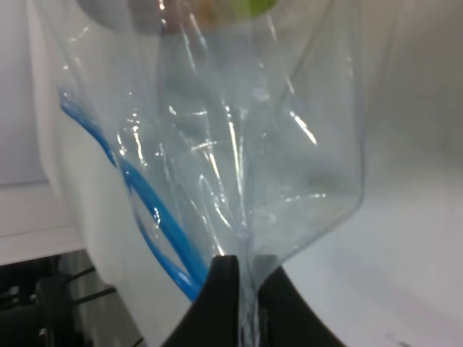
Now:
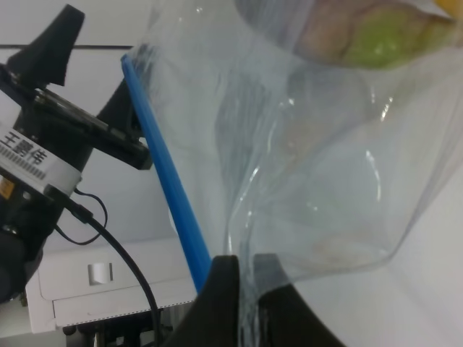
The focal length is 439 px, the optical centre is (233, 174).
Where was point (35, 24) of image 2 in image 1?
out of view
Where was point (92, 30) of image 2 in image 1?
out of view
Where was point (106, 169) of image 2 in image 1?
out of view
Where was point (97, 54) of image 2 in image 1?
out of view
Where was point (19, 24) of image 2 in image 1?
out of view
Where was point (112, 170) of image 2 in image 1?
out of view
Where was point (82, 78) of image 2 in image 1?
out of view
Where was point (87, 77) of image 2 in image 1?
out of view
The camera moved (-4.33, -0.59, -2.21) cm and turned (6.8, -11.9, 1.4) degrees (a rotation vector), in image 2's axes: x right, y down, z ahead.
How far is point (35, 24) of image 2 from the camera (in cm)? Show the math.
Same point in image 1: out of view, so can't triangulate
Depth by eye ≈ 55.0 cm
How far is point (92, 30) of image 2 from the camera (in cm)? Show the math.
Same point in image 1: out of view, so can't triangulate
Depth by eye ≈ 55.1 cm
